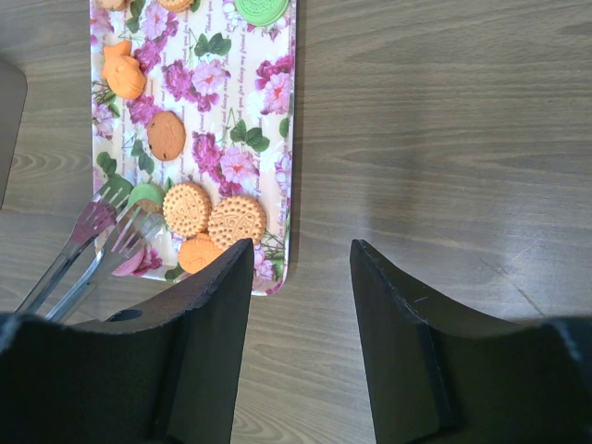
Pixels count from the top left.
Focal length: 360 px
### How far off is the point at (15, 231) from whoever took this picture in cm? Digits only.
43.6

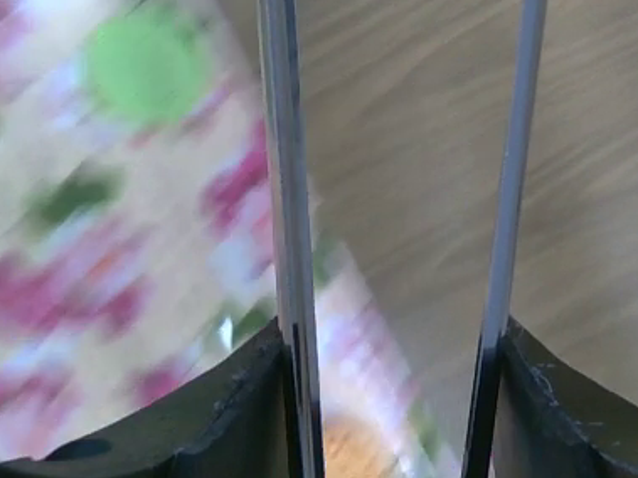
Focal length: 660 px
### How far off is the point at (558, 223) from whoever took this picture in cm? Digits only.
27.8

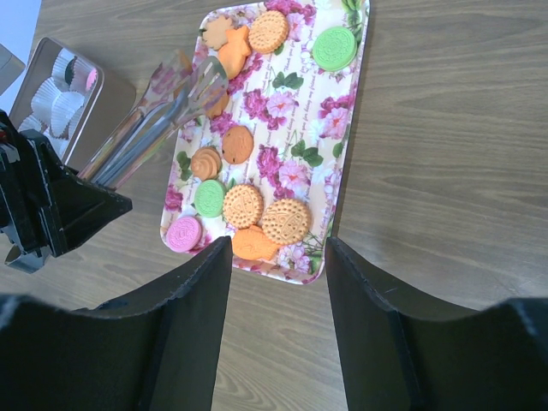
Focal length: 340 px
### How far off is the point at (181, 68) from whoever took this picture in cm? Digits only.
33.9

